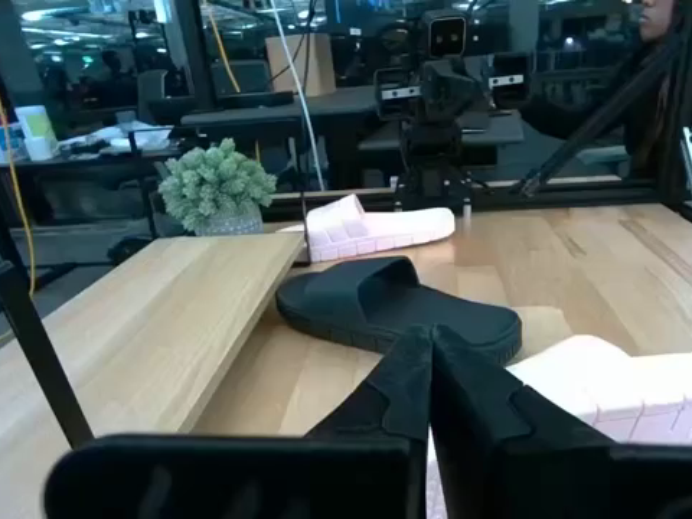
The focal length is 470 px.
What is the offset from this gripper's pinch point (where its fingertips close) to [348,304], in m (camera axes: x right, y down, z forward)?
(-0.016, 0.019, 0.297)

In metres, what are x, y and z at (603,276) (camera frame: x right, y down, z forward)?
(0.285, 0.018, 0.493)

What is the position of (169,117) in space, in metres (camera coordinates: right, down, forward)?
(-0.802, -0.649, 2.204)

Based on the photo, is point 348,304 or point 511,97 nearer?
point 348,304

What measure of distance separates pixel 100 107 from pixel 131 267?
3.316 m

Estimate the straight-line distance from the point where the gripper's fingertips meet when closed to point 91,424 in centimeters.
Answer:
27.3

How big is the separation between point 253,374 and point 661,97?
2.288 feet

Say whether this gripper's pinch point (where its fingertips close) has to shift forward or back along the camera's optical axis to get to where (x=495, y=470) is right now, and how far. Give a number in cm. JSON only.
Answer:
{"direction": "back", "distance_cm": 5.1}

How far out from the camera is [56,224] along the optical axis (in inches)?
147.48

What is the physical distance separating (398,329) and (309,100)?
0.935 m

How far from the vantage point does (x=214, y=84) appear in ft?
3.813

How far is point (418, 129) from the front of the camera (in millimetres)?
677

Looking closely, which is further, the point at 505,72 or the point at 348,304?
the point at 505,72

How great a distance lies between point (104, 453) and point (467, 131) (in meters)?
1.076

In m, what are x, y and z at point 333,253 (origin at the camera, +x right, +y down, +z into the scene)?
(-0.015, -0.008, 0.613)

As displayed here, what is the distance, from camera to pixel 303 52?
3.927ft

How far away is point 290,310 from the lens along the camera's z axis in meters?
0.454

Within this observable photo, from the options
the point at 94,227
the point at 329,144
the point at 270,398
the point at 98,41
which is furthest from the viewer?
the point at 94,227

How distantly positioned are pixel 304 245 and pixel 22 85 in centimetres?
367.4

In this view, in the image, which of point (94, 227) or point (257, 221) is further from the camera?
point (94, 227)

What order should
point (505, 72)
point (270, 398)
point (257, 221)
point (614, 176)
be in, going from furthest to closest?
point (614, 176) → point (257, 221) → point (505, 72) → point (270, 398)

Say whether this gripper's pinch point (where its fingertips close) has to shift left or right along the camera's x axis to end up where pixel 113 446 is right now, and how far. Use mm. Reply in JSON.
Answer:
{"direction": "left", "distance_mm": 36}

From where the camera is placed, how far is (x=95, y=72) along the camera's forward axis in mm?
3284

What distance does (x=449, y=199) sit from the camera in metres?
0.728

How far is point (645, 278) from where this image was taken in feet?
1.564

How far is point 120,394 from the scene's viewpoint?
328 mm

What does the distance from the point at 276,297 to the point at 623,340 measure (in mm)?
342
